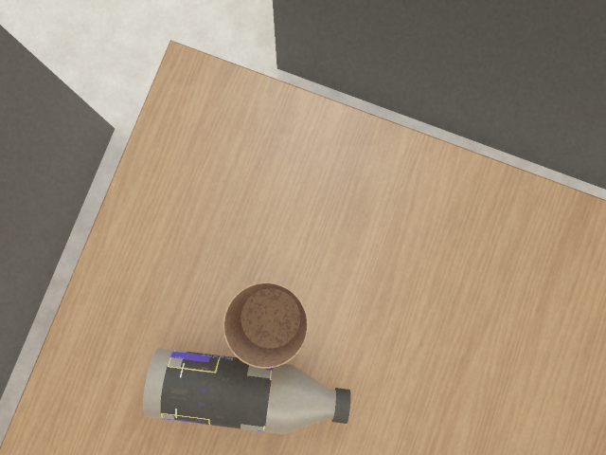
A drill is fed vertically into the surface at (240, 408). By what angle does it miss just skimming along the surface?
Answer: 76°
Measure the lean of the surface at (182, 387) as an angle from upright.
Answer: 82°
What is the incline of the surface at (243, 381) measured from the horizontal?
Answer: 30°
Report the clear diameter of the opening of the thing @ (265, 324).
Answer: 6.5 centimeters
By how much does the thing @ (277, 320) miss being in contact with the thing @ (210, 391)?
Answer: 0.6 centimeters
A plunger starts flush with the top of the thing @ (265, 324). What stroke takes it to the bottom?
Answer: 10.2 centimeters
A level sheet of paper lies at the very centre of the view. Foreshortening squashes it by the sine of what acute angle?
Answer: 84°
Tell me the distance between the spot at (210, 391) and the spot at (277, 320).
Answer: 9.8 centimeters
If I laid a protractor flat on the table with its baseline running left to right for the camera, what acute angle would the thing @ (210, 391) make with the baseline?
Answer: 7°
